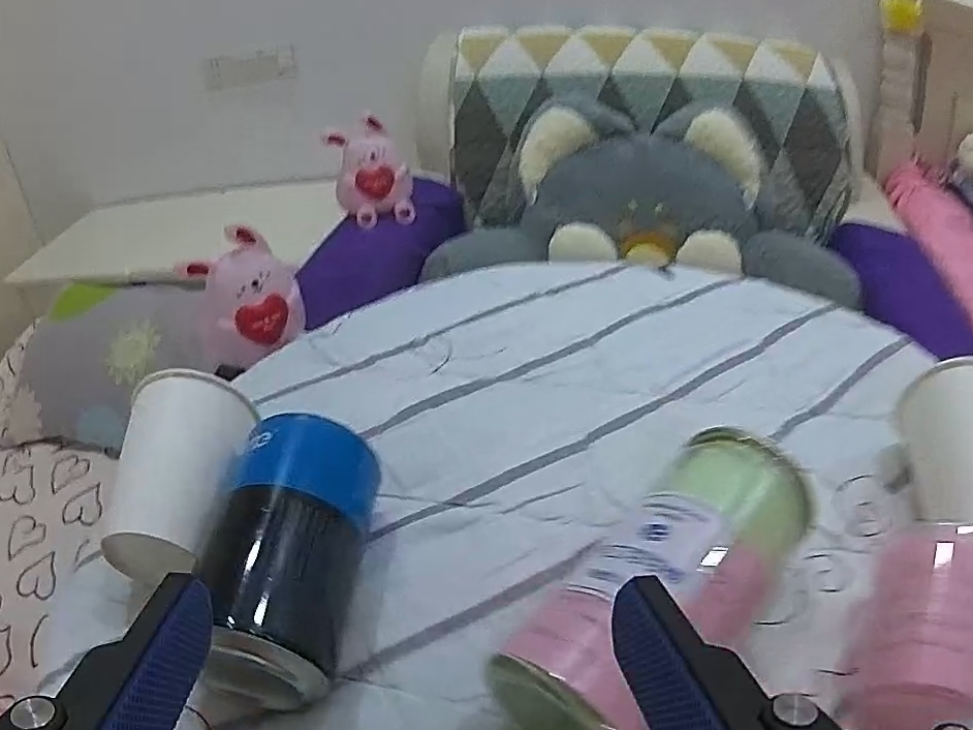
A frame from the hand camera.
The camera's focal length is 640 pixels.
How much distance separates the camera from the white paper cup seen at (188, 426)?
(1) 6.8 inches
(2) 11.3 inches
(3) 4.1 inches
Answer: (2) 11.3 inches
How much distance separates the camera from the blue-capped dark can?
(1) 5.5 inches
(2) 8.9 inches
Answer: (2) 8.9 inches
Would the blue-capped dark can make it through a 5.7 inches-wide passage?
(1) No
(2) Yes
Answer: (2) Yes
